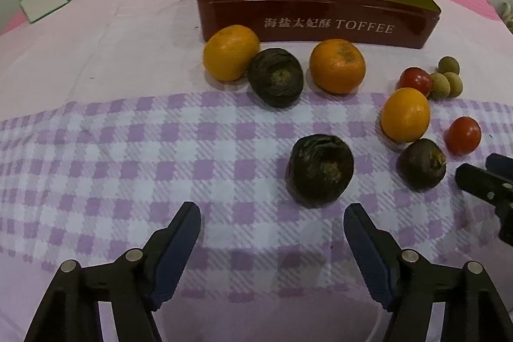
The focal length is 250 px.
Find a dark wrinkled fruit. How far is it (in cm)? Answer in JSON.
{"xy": [320, 172], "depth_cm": 12.4}
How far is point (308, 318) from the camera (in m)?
0.106
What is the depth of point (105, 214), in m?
0.124
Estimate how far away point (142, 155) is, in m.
0.145
